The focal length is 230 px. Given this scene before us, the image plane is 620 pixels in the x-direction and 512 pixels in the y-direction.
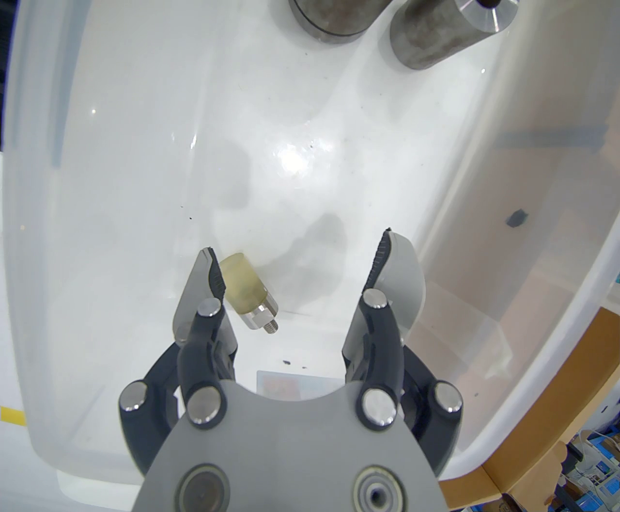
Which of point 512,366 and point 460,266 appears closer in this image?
point 512,366

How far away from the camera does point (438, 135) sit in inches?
5.92

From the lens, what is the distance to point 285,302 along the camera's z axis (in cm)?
17.8

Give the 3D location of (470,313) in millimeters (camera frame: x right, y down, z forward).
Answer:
(103, 38, 132)

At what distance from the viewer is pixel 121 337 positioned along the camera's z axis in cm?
17.0

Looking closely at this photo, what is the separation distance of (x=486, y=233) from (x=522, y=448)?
326 millimetres

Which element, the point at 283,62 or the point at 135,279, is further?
the point at 135,279

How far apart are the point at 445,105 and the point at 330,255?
12.8 centimetres

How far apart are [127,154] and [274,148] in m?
0.085

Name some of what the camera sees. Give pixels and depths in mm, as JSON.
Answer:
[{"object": "threaded stud", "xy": [246, 296], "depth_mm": 152}]

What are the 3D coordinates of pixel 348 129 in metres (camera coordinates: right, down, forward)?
(0.032, -0.076, 0.142)

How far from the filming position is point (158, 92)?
12.3cm

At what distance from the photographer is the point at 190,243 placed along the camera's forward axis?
0.504 feet

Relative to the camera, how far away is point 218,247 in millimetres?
157

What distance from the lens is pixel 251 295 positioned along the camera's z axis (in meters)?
0.153

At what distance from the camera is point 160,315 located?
16.8 centimetres

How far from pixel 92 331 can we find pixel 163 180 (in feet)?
0.413

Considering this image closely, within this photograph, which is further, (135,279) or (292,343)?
(292,343)
